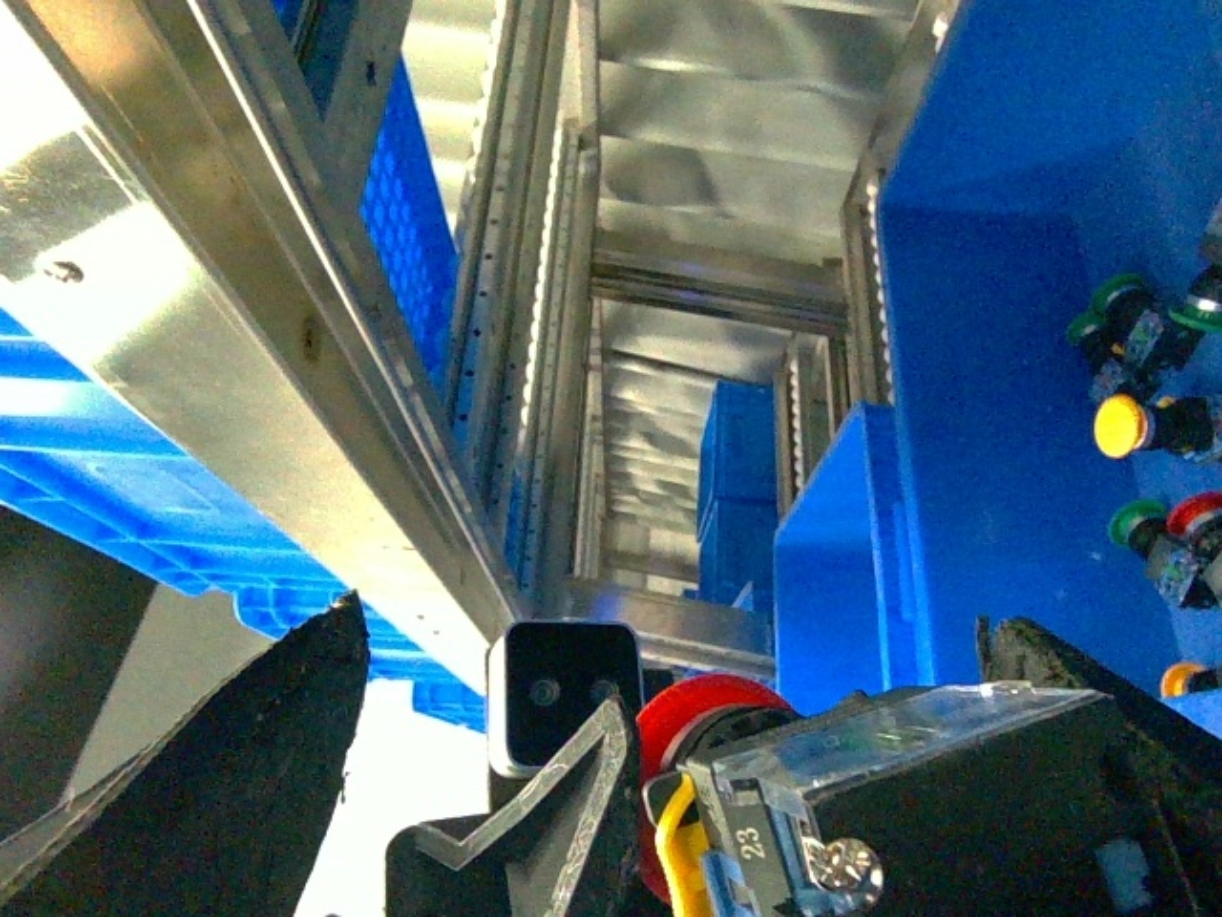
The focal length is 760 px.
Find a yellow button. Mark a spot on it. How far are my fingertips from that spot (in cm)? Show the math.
Where the fingertips would meet: pixel (670, 636), depth ~ 10.0 cm
Yellow button: pixel (1121, 425), depth ~ 44.6 cm
Forward = object depth - fingertip depth = 44.6 - 10.0 = 34.6 cm
Right of the fingertips ~ 29.5 cm
Down from the fingertips ~ -4.7 cm
Total distance = sqrt(forward**2 + right**2 + down**2) = sqrt(34.6**2 + 29.5**2 + (-4.7)**2) = 45.7 cm
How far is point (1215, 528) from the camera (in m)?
0.430
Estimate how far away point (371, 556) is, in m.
0.422
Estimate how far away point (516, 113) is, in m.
0.711
